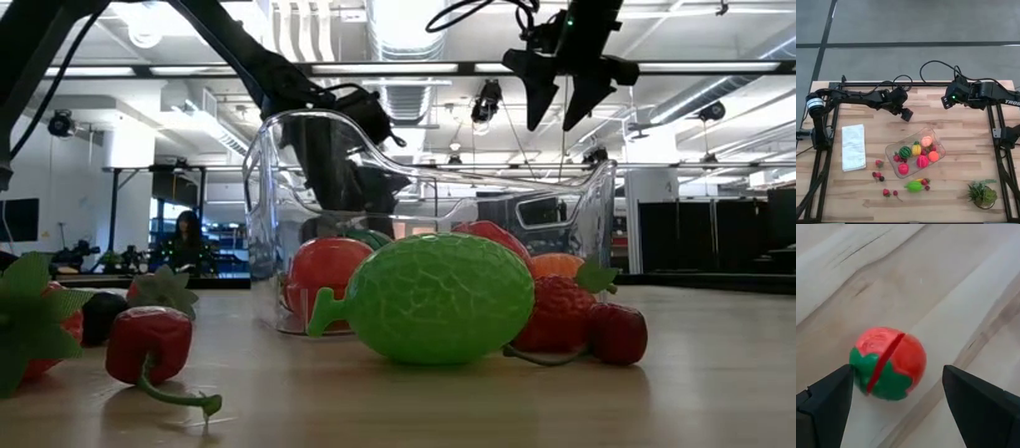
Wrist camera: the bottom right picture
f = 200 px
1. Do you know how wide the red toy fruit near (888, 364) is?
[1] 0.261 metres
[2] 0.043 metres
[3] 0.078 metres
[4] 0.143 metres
2
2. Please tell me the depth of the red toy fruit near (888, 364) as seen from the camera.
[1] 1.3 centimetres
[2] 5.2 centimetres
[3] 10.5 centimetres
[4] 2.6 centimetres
3
